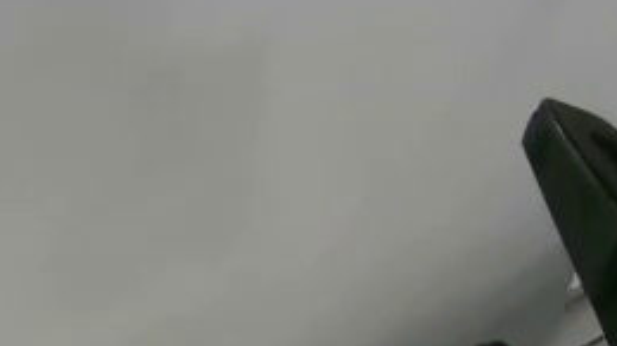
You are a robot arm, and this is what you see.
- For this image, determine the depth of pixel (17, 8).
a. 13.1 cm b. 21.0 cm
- b. 21.0 cm
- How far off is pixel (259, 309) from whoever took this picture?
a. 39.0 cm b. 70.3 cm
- a. 39.0 cm
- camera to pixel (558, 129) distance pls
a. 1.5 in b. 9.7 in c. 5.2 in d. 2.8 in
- c. 5.2 in
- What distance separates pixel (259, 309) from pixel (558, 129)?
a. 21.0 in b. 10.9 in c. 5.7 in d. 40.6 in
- b. 10.9 in
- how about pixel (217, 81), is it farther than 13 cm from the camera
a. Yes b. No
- a. Yes
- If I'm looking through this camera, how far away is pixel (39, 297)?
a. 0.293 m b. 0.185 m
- a. 0.293 m
